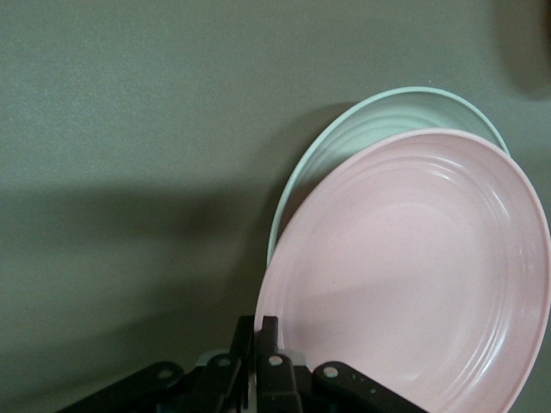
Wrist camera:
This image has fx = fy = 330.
### how far away is point (4, 120) from the camera in this shot
[millimeters]
It's roughly 136 millimetres from the lens.

### Tell me how far into the scene point (365, 243) sits, measured from the camera. [millimeters]
That's 168 millimetres.

### How far from the camera would you say point (152, 283) is? [millimeters]
It's about 167 millimetres away.

### the camera and point (86, 346) less than 200 millimetres apart?
yes

### depth check: point (93, 262) beyond point (300, 377)?
yes

### How far does point (171, 326) lie from the point of view of this shot? [millimeters]
Approximately 173 millimetres.

### How far apart are point (171, 326) and point (152, 283) in real space, point to point? [millimeters]
approx 26 millimetres

